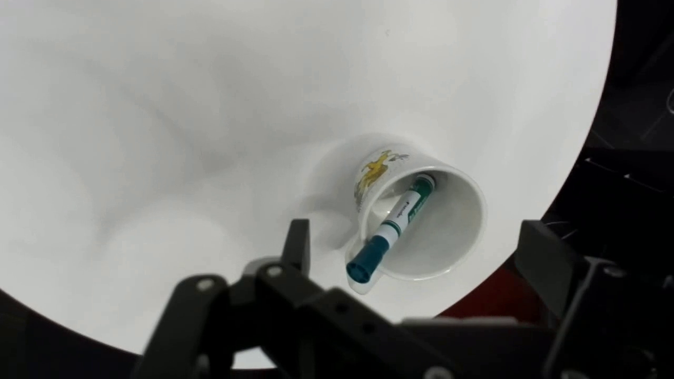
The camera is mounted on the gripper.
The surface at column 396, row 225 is 3.1 inches above the table.
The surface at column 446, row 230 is 2.3 inches above the table.
